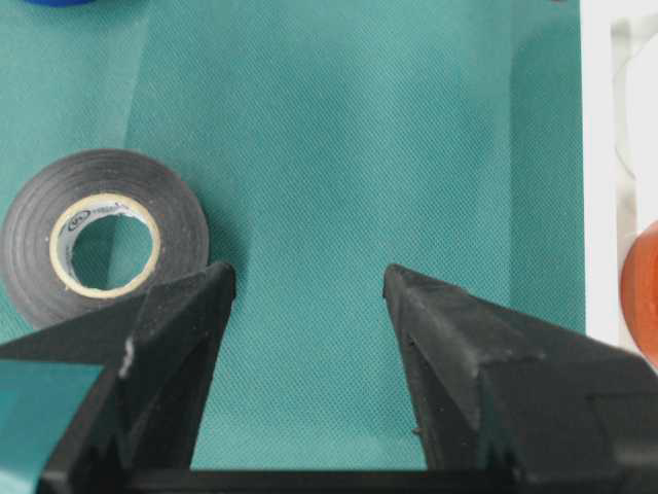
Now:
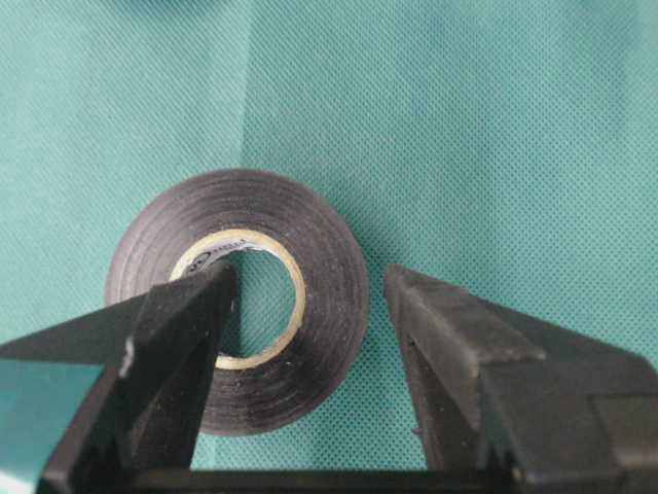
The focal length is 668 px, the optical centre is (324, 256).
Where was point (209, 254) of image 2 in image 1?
[88, 213]
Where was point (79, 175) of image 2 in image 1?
out of view
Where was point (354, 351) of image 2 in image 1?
hidden
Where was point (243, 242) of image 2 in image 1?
[117, 206]
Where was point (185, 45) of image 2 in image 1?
[89, 52]
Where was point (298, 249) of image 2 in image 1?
[158, 214]
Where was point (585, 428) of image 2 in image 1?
on the gripper
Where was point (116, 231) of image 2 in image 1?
[14, 188]
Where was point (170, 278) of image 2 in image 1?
[54, 225]
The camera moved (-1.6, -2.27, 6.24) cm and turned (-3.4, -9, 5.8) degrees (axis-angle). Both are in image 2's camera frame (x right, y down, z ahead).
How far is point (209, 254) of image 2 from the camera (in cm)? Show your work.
In image 1: (88, 213)
Lens distortion: small
Corrected for the turn = (88, 213) rotated by (3.4, 9, -5.8) degrees = (195, 194)
Parallax in y = 194 − 254 = -60 px
Pixels from centre = 194 − 256 = -62 px
Depth = (focal length × move down − pixels from centre × move ahead) / parallax = (668 × (-2.27) − (-62) × 6.24) / (-60) = (-1516.36 − (-386.88)) / (-60) = -1129.48 / (-60) = 18.8 cm
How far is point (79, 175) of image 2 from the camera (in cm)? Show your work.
In image 1: out of view, so can't triangulate
Estimated depth ≈ 20.3 cm
